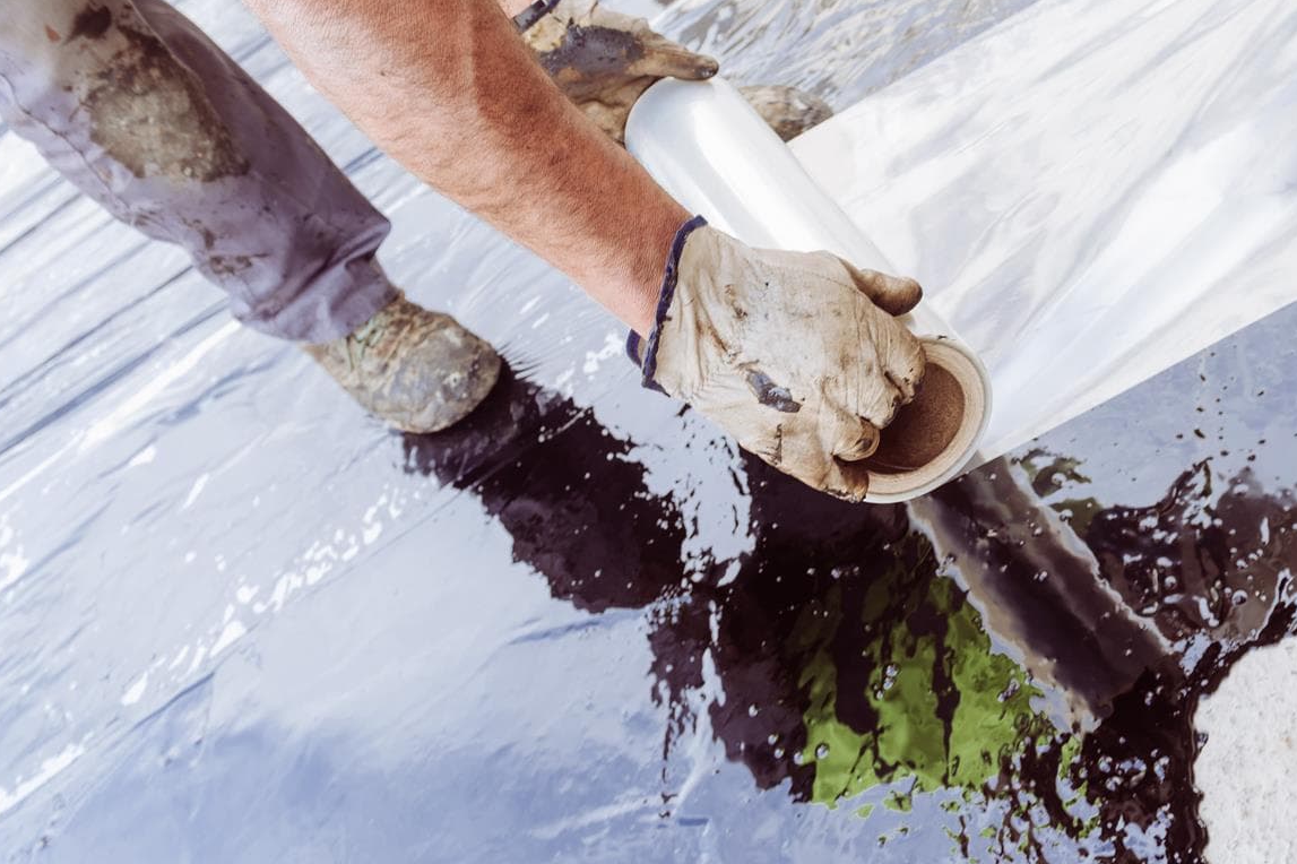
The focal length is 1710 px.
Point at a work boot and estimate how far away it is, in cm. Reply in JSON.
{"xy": [412, 365], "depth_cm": 140.2}
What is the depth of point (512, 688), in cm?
123.7
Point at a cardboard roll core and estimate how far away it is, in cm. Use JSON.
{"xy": [930, 426], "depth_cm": 106.3}
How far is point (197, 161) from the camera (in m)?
1.324
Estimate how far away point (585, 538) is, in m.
1.303
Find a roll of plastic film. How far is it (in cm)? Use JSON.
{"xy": [809, 221], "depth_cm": 116.9}
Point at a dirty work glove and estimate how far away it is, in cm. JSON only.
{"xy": [632, 61], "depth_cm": 124.5}
